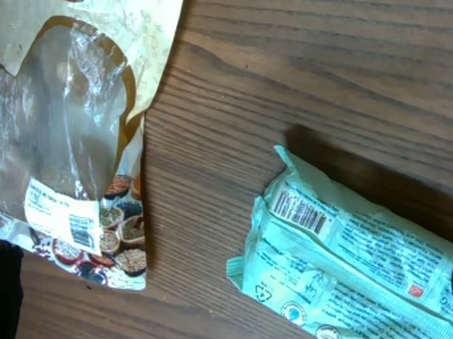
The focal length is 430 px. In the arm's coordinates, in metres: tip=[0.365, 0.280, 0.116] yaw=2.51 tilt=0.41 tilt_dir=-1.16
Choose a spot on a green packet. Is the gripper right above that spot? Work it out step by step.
Green packet: at (341, 264)
Going straight down, the gripper lands at: (338, 128)
Gap right in the picture ≈ 0.009 m
Gap up in the picture ≈ -0.058 m
Picture right, in the arm's axes = (cos(yaw), sin(yaw)) = (cos(2.51), sin(2.51)) = (-0.807, 0.590)
Picture up, in the arm's axes = (-sin(yaw), cos(yaw)) = (-0.590, -0.807)
Move = gap right × picture right + gap up × picture up = 0.009 × (-0.807, 0.590) + (-0.058) × (-0.590, -0.807) = (0.027, 0.052) m
Goal = tip + move = (0.365, 0.280) + (0.027, 0.052) = (0.392, 0.332) m
Distance to move = √(0.027² + 0.052²) = 0.059 m
Lined up (within 0.02 m)? 0.059 ≥ 0.02, so no
